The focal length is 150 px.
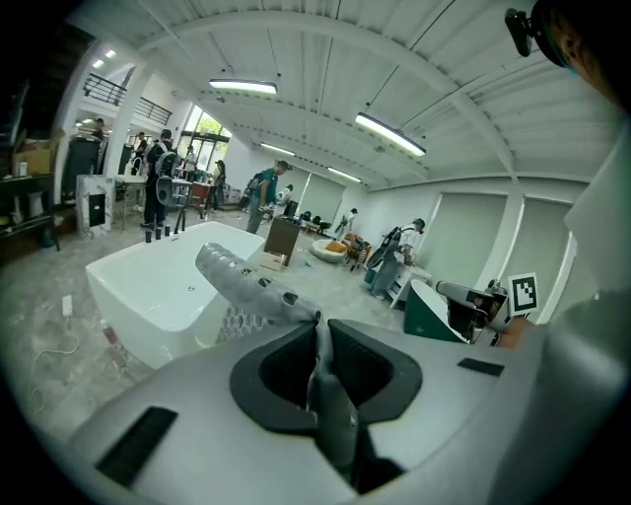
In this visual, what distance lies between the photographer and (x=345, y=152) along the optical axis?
399.0 centimetres

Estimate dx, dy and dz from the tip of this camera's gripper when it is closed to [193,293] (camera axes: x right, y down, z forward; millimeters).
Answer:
(-700, 197, 567)

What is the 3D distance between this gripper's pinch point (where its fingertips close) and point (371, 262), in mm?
2828

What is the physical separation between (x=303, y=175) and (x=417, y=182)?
388.1cm

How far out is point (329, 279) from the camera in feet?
9.52

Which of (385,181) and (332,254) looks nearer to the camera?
(332,254)

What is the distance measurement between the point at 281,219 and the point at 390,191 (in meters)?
4.06

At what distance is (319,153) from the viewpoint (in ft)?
14.85

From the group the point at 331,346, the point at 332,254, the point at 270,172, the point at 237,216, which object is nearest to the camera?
the point at 331,346

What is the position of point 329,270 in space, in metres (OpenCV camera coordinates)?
(0.266, 0.494, 3.306)

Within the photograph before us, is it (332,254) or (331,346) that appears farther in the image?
(332,254)

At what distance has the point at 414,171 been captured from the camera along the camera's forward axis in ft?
9.53

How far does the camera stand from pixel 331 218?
586.2cm

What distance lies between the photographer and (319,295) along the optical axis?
7.399 ft

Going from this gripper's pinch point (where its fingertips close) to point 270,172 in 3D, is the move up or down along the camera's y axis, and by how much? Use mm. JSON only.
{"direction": "up", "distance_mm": 1444}

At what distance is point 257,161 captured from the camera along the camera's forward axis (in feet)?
15.88

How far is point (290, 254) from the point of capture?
2700 mm

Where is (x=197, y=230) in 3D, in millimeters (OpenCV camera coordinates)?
(-1273, -194, 1333)

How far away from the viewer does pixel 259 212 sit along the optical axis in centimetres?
263.0

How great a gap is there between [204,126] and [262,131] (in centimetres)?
239.0

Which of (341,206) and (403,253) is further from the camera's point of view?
(341,206)

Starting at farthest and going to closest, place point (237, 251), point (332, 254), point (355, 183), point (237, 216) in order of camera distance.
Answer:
point (355, 183) > point (237, 216) > point (332, 254) > point (237, 251)

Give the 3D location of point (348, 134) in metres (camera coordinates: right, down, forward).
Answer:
(0.623, -2.324, 2.587)

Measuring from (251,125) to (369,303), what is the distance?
5713 mm

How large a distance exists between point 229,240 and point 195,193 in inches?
142.76

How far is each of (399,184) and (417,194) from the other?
2.817ft

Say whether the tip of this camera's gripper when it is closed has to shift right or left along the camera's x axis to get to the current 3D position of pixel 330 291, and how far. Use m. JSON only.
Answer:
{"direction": "right", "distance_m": 0.211}
